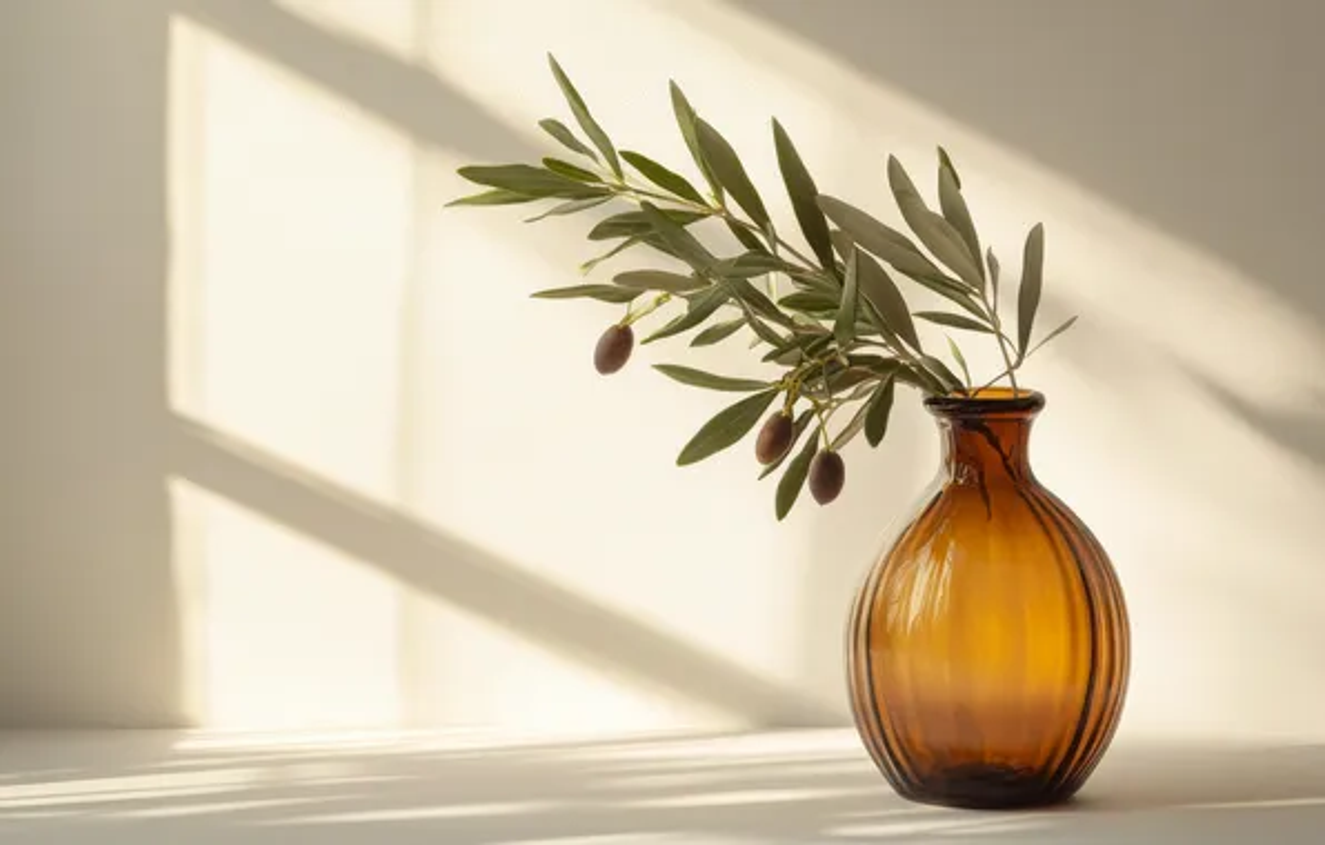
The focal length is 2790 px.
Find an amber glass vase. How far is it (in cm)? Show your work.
Pixel: (990, 630)
Edges: (985, 808), (994, 390)
Apparent size = sqrt((994 - 985)^2 + (808 - 390)^2) = 418 px
Physical size: about 17.6 cm
Depth = focal length * physical size / apparent size = 2790 * 17.6 / 418 = 117.5 cm
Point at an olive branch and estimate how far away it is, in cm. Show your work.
Pixel: (823, 287)
Edges: (463, 167), (1014, 381)
Apparent size = sqrt((1014 - 463)^2 + (381 - 167)^2) = 591 px
Physical size: about 25.6 cm
Depth = focal length * physical size / apparent size = 2790 * 25.6 / 591 = 120.9 cm
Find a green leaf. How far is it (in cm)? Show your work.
Pixel: (928, 283)
Edges: (832, 236), (983, 312)
Apparent size = sqrt((983 - 832)^2 + (312 - 236)^2) = 169 px
Physical size: about 7.3 cm
Depth = focal length * physical size / apparent size = 2790 * 7.3 / 169 = 120.5 cm
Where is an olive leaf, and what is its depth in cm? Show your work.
Pixel: (803, 199)
Edges: (774, 121), (832, 272)
Apparent size = sqrt((832 - 774)^2 + (272 - 121)^2) = 162 px
Physical size: about 7.0 cm
Depth = focal length * physical size / apparent size = 2790 * 7.0 / 162 = 120.6 cm
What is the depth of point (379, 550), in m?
1.433
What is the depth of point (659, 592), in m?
1.424
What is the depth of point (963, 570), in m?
1.170
